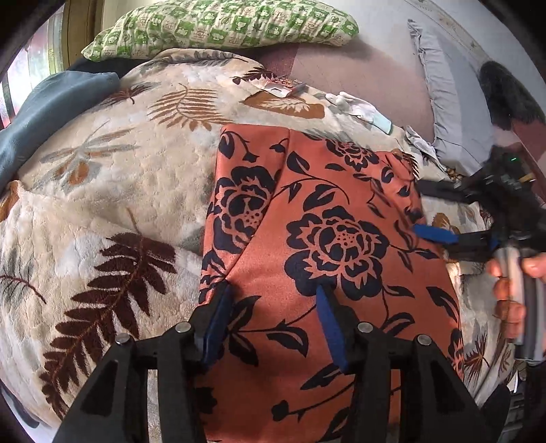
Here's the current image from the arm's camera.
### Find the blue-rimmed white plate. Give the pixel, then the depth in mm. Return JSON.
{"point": null, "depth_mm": null}

